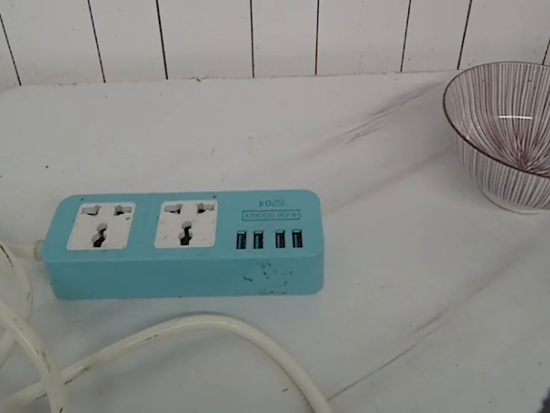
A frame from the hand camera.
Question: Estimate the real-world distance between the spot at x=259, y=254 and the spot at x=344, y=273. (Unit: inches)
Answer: 2.3 inches.

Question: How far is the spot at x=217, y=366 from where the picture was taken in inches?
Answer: 11.8 inches.

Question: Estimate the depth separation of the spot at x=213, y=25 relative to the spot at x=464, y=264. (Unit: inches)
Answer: 3.8 inches.

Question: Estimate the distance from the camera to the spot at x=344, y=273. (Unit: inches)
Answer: 13.4 inches.

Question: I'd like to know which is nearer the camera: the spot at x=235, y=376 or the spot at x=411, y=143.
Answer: The spot at x=235, y=376.

